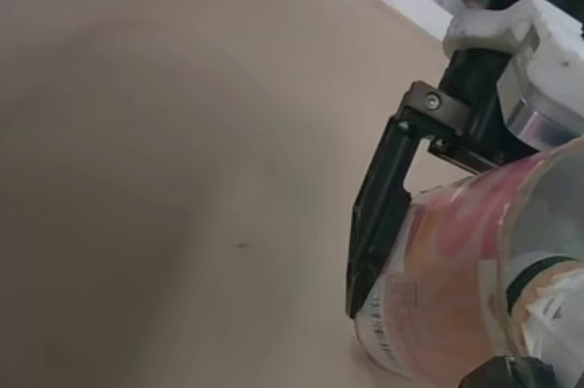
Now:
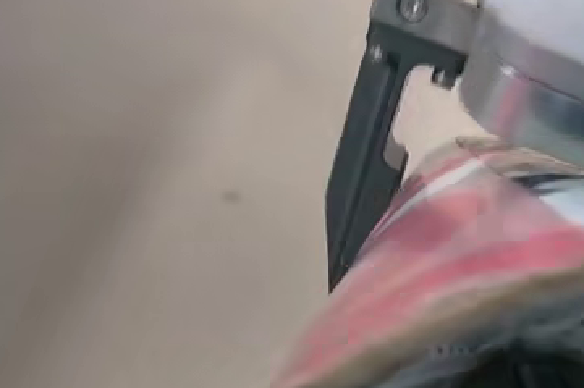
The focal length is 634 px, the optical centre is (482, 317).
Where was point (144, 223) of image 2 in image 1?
[192, 240]
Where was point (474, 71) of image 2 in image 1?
[520, 104]
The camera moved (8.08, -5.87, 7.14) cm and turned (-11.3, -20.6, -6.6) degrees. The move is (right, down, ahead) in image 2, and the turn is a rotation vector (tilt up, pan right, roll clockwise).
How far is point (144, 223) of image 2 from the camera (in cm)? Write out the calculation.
In image 1: (192, 240)
Lens distortion: small
Corrected for the turn = (192, 240) rotated by (11.3, 20.6, 6.6) degrees = (448, 101)
Parallax in x = 448 - 144 = 304 px
Pixels from centre = 448 - 482 = -34 px
Depth = (focal length × move right - pixels from centre × move ahead) / parallax = (634 × 8.08 - (-34) × 7.14) / 304 = (5122.72 - (-242.76)) / 304 = 5365.48 / 304 = 17.6 cm
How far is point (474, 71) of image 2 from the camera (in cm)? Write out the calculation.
In image 1: (520, 104)
Lens distortion: small
Corrected for the turn = (520, 104) rotated by (11.3, 20.6, 6.6) degrees = (821, -59)
Parallax in x = 821 - 474 = 347 px
Pixels from centre = 821 - 482 = 339 px
Depth = (focal length × move right - pixels from centre × move ahead) / parallax = (634 × 8.08 - 339 × 7.14) / 347 = (5122.72 - 2420.46) / 347 = 2702.26 / 347 = 7.8 cm
